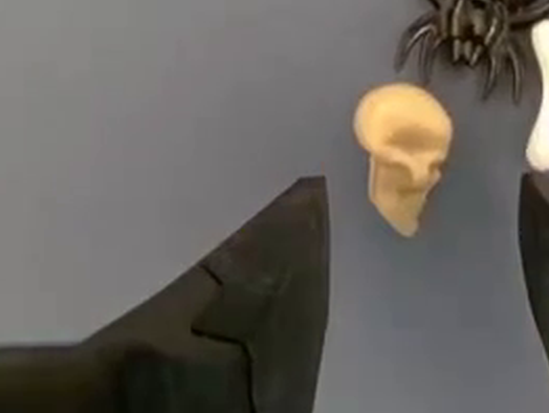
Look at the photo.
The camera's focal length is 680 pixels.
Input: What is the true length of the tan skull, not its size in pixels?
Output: It measures roughly 0.9 inches.
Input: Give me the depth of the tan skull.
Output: Roughly 4.3 inches.
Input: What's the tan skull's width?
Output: 0.5 inches, roughly.
